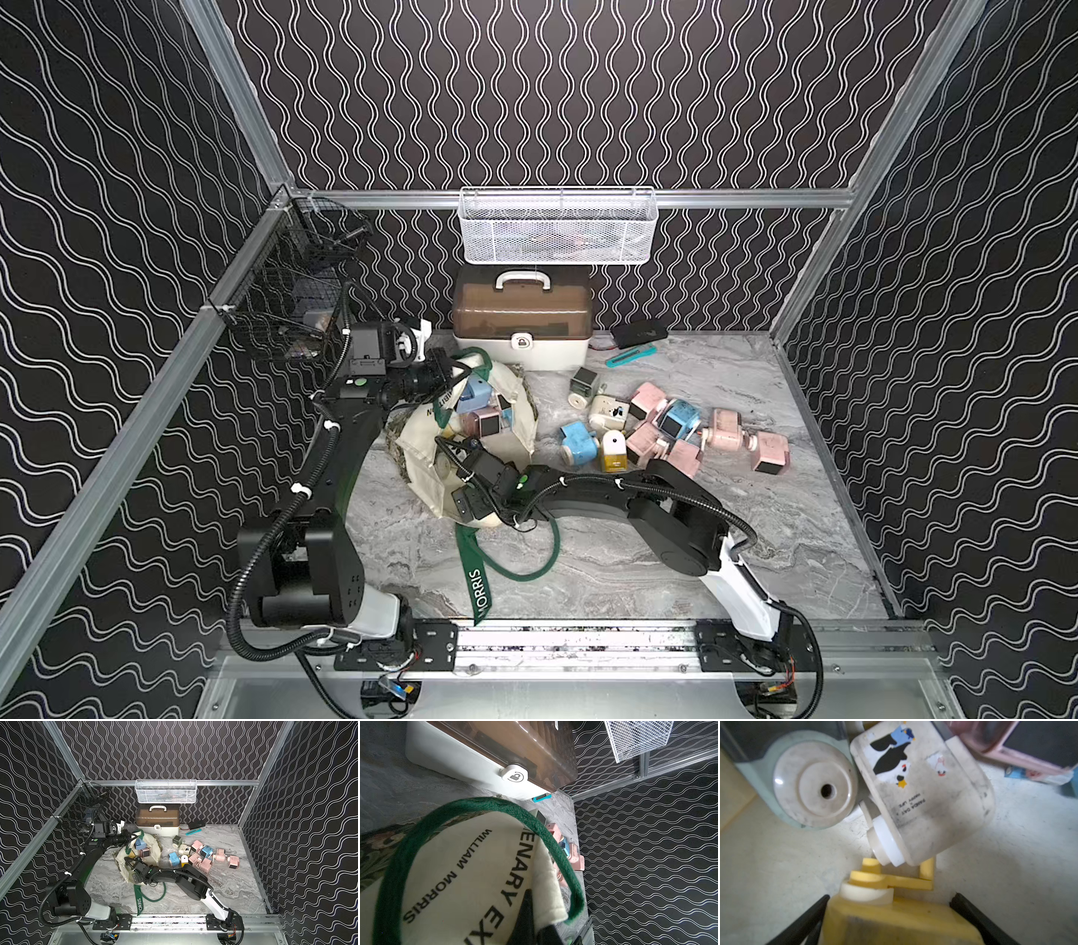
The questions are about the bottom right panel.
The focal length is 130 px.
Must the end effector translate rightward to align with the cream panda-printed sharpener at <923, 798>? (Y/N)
Y.

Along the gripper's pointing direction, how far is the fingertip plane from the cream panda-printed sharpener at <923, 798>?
Roughly 0.8 cm.

